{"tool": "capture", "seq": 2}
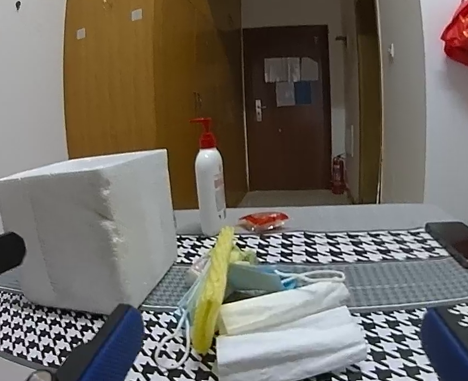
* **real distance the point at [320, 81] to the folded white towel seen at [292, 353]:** 390.4 cm
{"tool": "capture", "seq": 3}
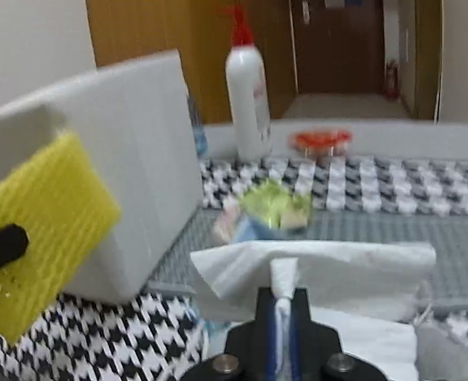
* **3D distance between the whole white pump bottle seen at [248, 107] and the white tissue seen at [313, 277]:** 31.1 cm
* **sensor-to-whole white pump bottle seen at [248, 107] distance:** 39.8 cm
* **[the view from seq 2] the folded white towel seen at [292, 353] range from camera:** 22.3 cm
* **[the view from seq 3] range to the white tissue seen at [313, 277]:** 11.6 cm
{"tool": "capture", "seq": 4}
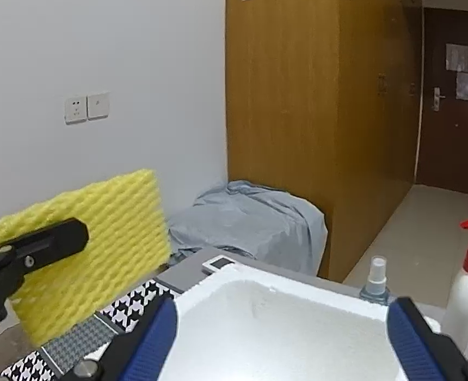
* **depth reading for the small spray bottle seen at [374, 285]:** 33.1 cm
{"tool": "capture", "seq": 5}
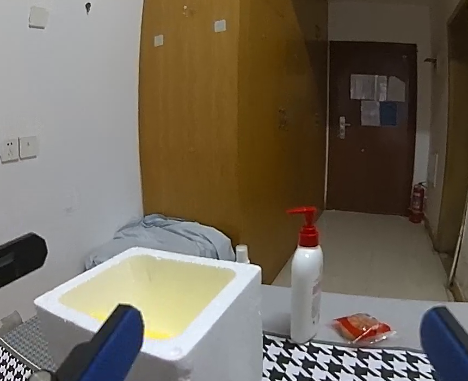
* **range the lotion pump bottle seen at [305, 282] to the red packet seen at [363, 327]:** 11.9 cm
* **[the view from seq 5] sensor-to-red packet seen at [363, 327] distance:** 42.9 cm
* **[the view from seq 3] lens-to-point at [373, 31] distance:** 315.0 cm
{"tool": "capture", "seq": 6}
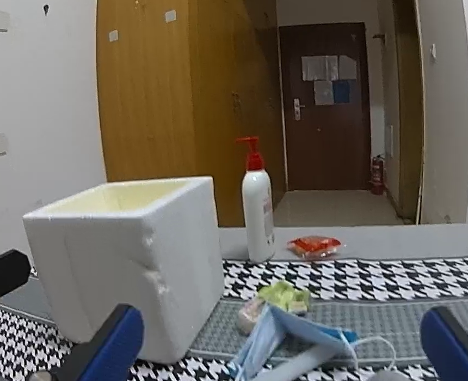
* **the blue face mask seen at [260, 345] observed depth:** 28.8 cm
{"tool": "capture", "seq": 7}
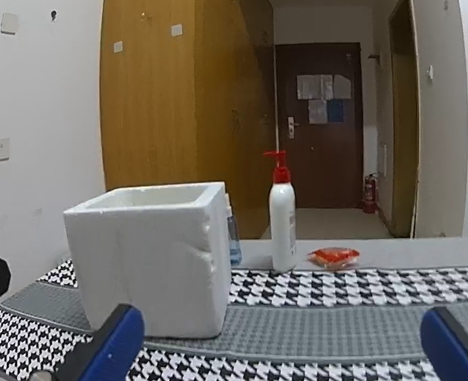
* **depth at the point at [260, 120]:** 306.2 cm
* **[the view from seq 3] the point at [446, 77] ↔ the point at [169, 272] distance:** 195.9 cm
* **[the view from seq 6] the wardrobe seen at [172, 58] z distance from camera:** 153.5 cm
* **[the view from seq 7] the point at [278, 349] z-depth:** 33.5 cm
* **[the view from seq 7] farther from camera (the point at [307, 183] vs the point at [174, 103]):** the point at [307, 183]
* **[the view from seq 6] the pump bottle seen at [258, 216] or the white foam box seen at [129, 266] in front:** the white foam box
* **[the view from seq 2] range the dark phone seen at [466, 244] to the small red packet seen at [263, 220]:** 33.1 cm
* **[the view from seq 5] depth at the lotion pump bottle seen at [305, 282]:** 42.4 cm
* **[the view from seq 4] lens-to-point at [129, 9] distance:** 108.8 cm
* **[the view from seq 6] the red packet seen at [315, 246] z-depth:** 50.7 cm
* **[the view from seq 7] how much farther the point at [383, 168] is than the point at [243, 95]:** 76.8 cm
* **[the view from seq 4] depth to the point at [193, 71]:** 141.5 cm
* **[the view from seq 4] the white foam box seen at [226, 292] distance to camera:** 25.4 cm
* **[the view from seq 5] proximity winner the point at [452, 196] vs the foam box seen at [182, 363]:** the foam box seen at [182, 363]
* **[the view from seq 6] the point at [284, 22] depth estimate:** 364.7 cm
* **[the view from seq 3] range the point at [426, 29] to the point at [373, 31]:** 117.4 cm
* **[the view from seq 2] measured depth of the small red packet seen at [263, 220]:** 56.0 cm
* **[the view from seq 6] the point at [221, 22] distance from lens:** 189.5 cm
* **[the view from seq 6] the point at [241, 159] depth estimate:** 232.5 cm
